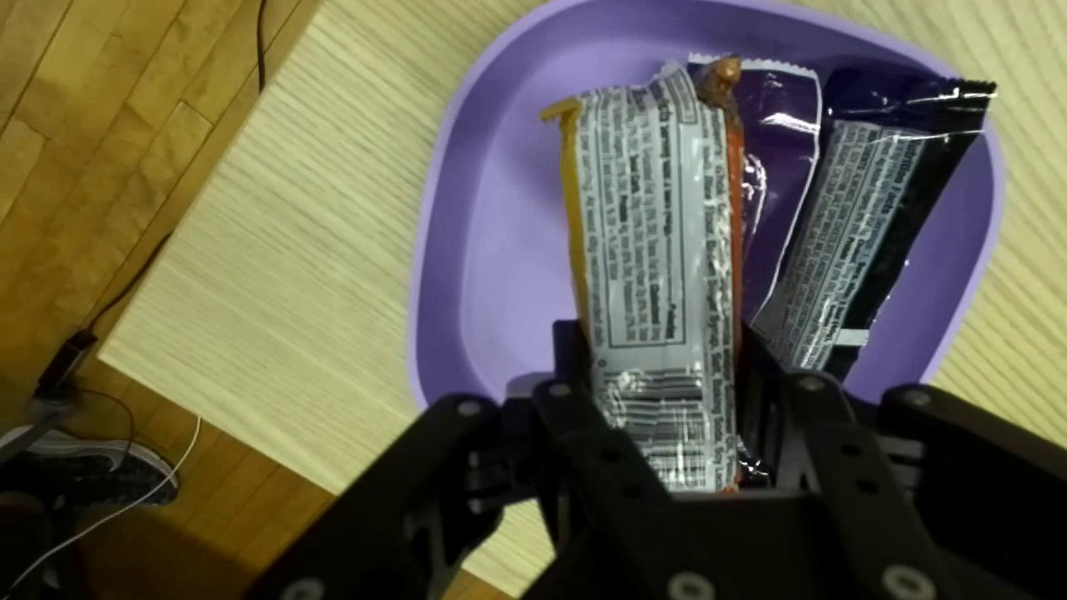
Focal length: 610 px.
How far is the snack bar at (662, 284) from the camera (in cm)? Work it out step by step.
True span ≈ 3.8 cm
Opposite edges: (576, 301), (733, 272)
Span in pixels = √((733 - 576)² + (301 - 272)²) = 160 px
Depth = focal length × true span / span in pixels = 610 × 3.8 / 160 = 14.5 cm
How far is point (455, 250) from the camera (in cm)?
21.7
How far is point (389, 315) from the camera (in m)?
0.235
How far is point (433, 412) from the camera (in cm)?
11.8
